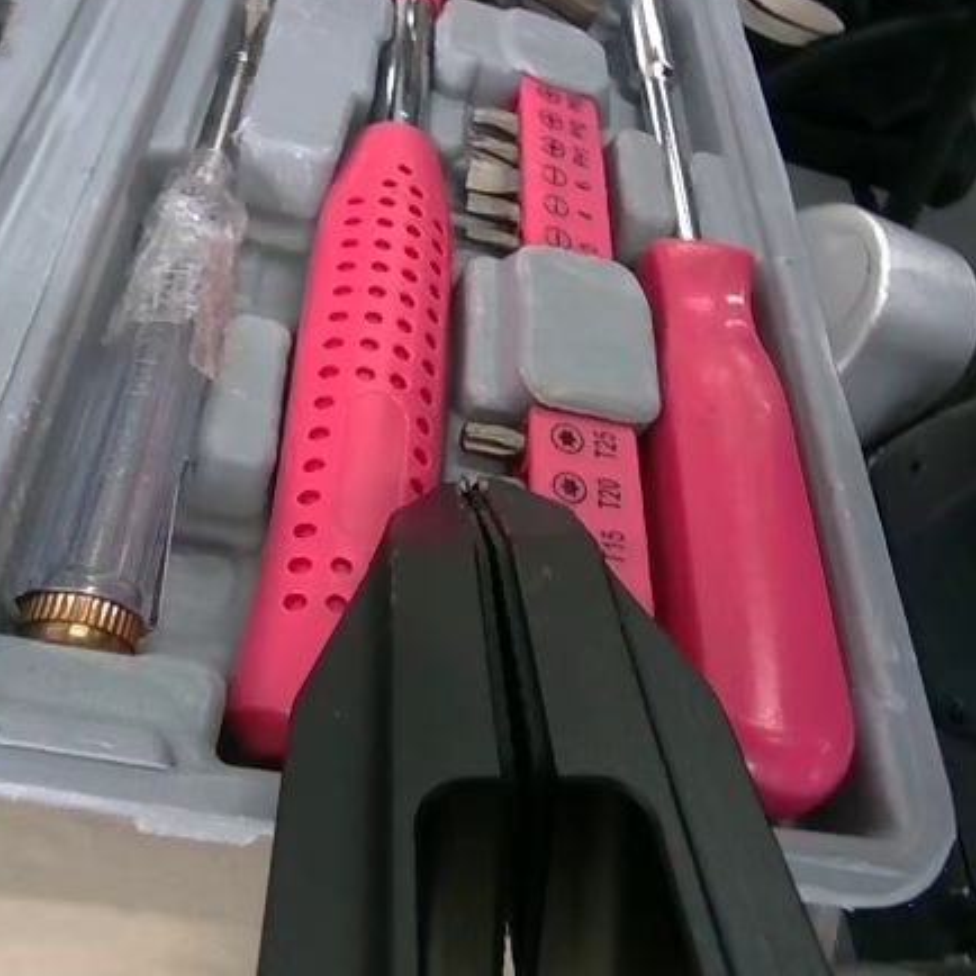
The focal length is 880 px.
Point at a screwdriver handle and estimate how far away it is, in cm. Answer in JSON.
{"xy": [743, 592], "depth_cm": 10.8}
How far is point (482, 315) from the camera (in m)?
0.13
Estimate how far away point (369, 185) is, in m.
0.13
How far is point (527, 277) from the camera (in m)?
0.13
